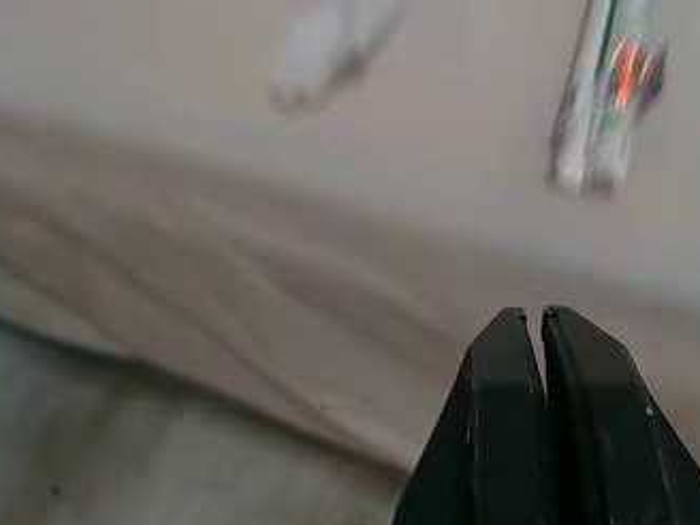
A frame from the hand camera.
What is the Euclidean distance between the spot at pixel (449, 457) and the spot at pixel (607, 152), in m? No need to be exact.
My estimate is 0.19 meters.
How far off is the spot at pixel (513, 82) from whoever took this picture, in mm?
It's roughly 272 millimeters from the lens.
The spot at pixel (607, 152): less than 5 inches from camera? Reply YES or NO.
NO.
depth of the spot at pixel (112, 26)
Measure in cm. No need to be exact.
About 32 centimeters from the camera.
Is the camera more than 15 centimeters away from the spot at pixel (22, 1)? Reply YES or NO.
YES.
